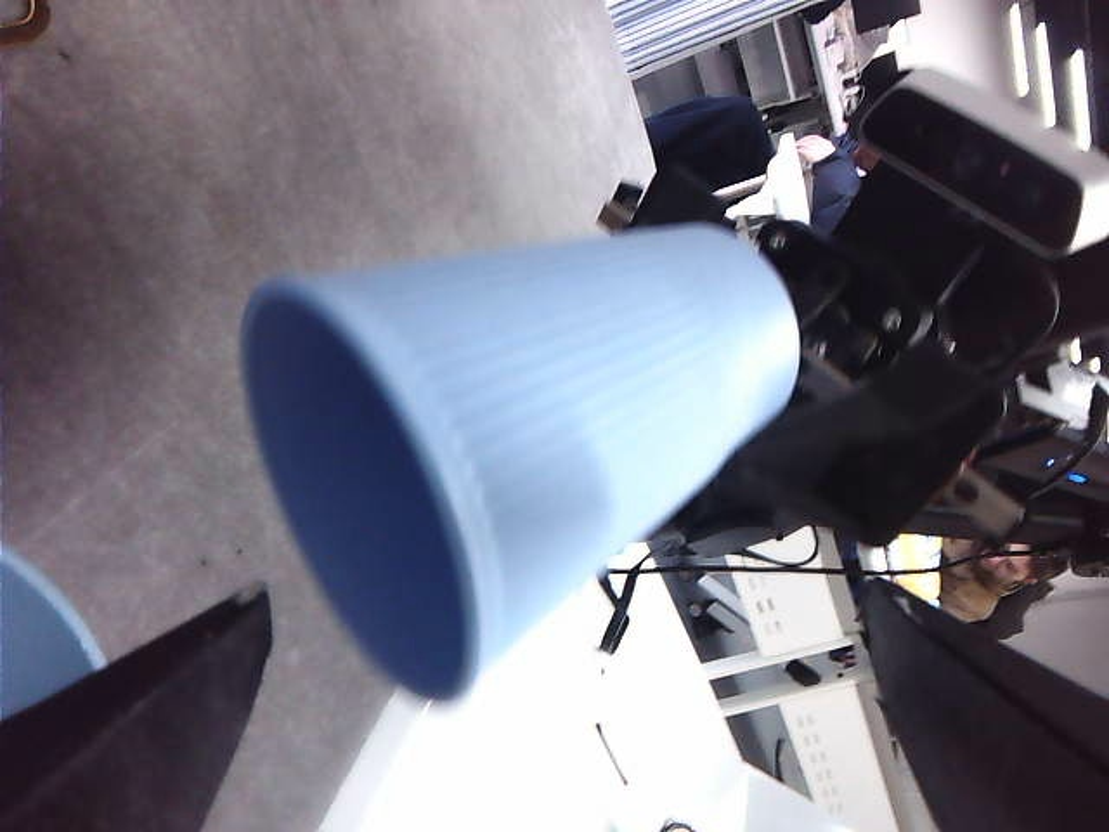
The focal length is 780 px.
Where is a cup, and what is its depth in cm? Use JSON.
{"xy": [522, 435], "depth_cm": 10.3}
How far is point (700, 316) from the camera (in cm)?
14.1
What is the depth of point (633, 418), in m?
0.12
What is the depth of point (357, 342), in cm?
9.6
